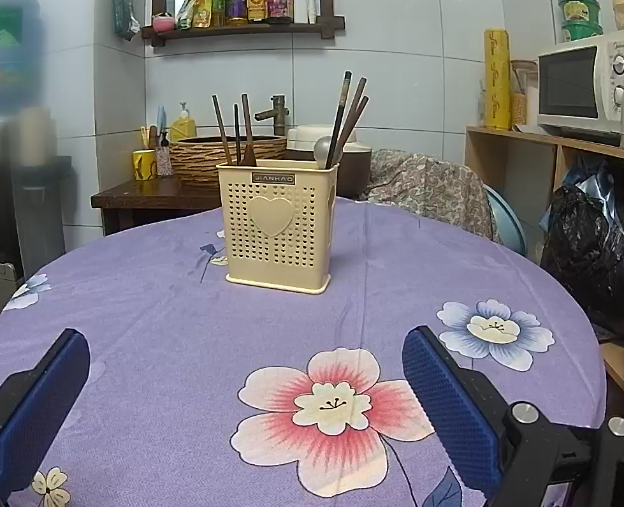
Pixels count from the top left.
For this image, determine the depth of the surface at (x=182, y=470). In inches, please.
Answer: 8.8 inches
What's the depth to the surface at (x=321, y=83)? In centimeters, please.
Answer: 137.5 centimeters
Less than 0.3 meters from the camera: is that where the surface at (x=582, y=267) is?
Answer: no
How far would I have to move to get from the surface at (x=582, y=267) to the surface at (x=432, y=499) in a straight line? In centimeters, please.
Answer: 69.5 centimeters
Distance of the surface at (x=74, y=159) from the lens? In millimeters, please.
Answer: 1055 millimeters
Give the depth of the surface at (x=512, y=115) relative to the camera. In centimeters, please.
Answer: 119.8 centimeters
